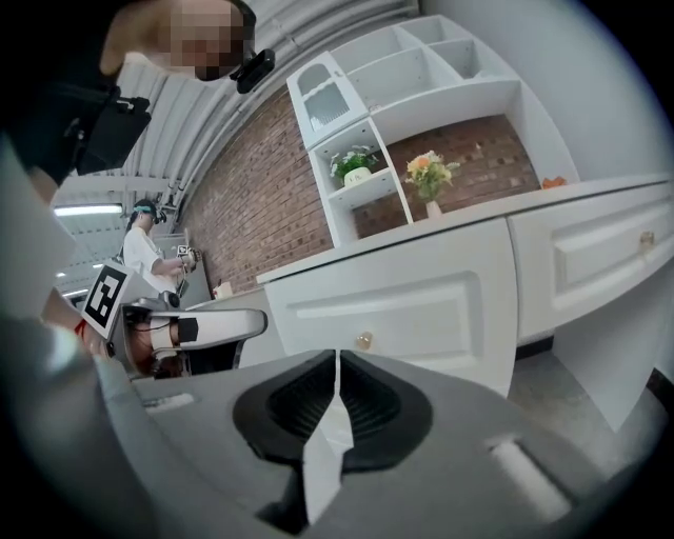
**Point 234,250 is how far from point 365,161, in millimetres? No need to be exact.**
1509

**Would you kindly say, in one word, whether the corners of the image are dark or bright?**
Dark

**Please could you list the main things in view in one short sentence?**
There is a white desk with drawers and shelves, two flower arrangements, a brick wall, two people and gripper devices.

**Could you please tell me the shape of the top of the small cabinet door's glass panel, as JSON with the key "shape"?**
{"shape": "arched"}

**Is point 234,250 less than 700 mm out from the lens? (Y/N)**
N

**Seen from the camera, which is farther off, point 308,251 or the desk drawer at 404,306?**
point 308,251

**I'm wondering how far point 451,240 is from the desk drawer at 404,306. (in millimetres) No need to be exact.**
91

